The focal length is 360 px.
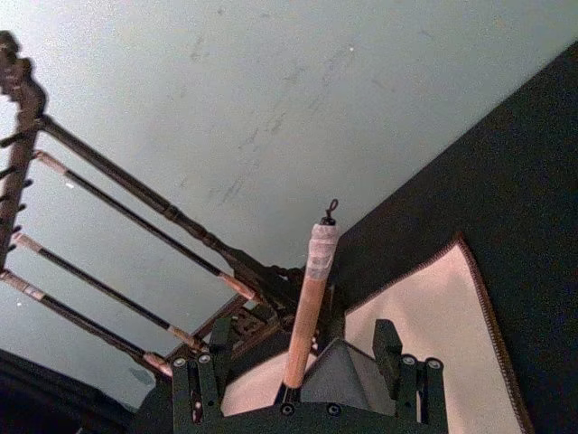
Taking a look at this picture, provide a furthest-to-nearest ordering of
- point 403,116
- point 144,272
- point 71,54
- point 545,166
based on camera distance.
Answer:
point 144,272 > point 71,54 > point 403,116 > point 545,166

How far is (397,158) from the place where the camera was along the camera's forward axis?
425 millimetres

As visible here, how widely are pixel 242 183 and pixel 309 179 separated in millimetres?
93

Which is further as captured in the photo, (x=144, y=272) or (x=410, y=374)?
(x=144, y=272)

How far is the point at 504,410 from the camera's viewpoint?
0.189 metres

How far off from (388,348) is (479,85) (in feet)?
1.069

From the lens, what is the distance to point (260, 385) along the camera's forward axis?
1.415 ft

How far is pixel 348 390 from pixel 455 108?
309 millimetres

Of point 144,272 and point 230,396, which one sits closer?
point 230,396

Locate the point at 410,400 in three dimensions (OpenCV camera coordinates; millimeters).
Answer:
(44, 65, 125)

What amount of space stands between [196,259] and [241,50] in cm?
23.0

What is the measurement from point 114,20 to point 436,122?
1.225 ft

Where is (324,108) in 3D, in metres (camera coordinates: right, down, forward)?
(0.043, -0.124, 0.406)

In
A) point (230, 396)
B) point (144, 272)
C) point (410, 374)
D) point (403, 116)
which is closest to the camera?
point (410, 374)

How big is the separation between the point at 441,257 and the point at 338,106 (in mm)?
203

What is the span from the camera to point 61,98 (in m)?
0.459

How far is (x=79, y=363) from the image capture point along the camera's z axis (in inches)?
36.03

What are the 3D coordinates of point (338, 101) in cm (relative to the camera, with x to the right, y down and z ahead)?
(5.8, -13.0, 39.9)

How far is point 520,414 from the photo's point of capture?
18.0 cm

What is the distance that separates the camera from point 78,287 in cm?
71.1

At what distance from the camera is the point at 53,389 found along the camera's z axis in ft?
3.100

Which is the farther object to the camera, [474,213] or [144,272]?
[144,272]

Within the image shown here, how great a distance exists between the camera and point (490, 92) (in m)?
0.364
